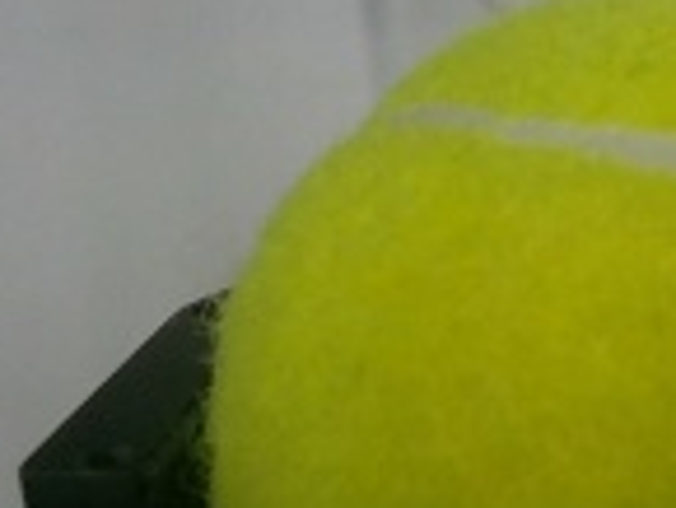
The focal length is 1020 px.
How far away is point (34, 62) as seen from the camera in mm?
227

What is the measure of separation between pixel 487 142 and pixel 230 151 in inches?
5.89

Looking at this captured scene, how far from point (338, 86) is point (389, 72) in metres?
0.010

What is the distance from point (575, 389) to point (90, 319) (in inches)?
6.44

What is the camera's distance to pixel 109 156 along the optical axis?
0.712ft

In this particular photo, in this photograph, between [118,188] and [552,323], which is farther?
[118,188]

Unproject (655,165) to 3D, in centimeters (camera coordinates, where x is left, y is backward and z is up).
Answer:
(-1.9, -5.8, 0.5)

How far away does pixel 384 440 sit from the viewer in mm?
60

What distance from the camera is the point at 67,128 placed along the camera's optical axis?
22.1 centimetres

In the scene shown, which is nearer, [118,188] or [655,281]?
[655,281]

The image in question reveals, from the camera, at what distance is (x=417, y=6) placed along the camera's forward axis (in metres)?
0.208

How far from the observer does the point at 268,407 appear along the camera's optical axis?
0.218 feet

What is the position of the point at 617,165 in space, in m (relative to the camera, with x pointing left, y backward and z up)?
(-0.017, -0.059, 0.005)

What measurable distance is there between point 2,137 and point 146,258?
40mm

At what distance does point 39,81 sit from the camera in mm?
226

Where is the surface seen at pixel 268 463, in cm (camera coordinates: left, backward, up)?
(0.4, -6.6, -1.3)

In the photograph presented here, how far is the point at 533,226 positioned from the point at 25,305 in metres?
0.169

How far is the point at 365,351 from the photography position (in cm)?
6.2

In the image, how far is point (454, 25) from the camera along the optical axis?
0.205 meters

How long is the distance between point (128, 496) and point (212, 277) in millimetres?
129
